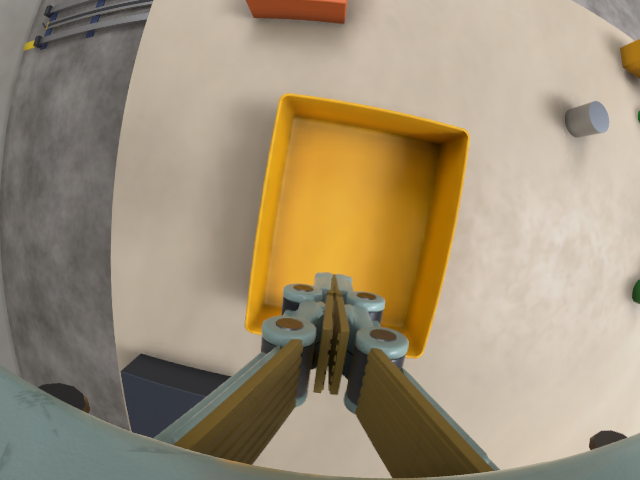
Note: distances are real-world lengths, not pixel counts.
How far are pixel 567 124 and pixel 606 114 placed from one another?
76 millimetres

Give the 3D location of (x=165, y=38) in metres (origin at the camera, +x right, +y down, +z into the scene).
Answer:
(-0.252, -0.329, 0.412)

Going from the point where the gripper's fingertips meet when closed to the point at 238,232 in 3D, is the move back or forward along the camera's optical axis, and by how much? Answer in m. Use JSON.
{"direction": "forward", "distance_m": 0.256}

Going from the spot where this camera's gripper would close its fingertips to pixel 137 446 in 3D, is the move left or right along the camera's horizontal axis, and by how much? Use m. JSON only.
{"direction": "left", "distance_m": 0.026}

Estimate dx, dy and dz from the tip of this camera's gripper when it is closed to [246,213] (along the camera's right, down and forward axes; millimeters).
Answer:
(-111, -79, 252)

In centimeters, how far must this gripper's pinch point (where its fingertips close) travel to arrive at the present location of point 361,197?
26.4

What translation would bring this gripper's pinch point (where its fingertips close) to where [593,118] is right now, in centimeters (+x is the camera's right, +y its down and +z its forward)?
(41.6, -22.9, 14.9)

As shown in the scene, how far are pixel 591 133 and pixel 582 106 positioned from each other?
46 millimetres

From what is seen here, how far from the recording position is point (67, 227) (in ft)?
4.497

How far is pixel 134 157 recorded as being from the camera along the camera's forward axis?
1.445 feet

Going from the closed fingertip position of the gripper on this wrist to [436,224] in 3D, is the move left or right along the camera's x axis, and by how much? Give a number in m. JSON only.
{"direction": "right", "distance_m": 0.145}

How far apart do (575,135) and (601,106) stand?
7.4cm

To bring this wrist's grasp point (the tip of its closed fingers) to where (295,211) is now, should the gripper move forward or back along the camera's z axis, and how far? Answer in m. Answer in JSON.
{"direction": "forward", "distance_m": 0.245}

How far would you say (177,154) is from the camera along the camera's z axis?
438mm

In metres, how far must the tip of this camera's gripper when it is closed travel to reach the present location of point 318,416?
0.392

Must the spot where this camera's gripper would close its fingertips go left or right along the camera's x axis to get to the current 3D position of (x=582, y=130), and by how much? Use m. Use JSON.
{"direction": "right", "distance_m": 0.418}

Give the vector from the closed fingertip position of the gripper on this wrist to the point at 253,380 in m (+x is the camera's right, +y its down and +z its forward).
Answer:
(-0.025, -0.003, -0.116)

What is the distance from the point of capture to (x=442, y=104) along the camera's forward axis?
0.417 m

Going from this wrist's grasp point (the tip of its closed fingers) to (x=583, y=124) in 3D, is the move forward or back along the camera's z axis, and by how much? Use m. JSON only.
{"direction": "forward", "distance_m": 0.170}

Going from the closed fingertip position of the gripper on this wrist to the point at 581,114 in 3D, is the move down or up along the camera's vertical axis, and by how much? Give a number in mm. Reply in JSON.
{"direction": "up", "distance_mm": 240}
